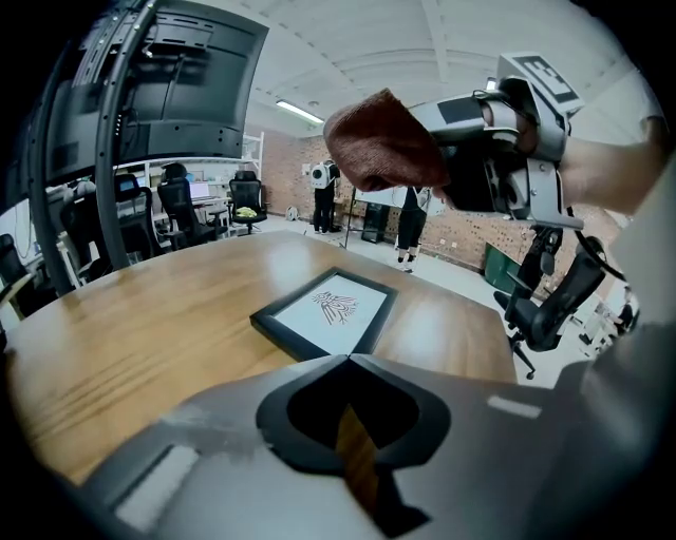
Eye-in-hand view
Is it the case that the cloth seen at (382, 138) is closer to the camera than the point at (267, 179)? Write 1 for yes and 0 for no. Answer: 1
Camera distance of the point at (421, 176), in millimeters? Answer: I'd say 98 mm.
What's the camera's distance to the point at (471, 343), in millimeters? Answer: Approximately 155 mm.
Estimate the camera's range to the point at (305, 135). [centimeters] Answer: Around 330.6 cm.
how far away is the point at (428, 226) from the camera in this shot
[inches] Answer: About 115.5 in from the camera.
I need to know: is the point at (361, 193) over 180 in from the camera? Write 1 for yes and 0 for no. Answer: 0
